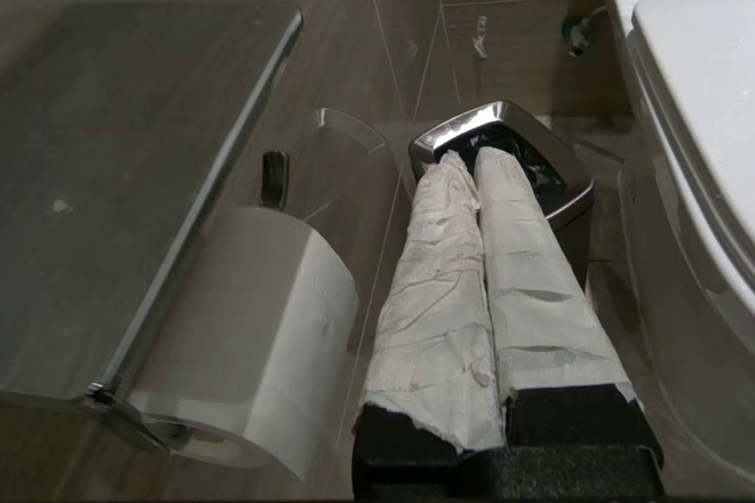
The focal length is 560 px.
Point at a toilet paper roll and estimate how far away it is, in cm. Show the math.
Position in the image: (241, 365)
Opposite edges: (209, 461), (289, 216)
Apparent size = √((289 - 209)² + (461 - 216)²) = 258 px
Real size ≈ 11.4 cm
Depth = focal length · real size / apparent size = 560 · 11.4 / 258 = 24.7 cm
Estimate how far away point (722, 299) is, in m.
0.443
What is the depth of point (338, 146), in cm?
53.1
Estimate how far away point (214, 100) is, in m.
0.191
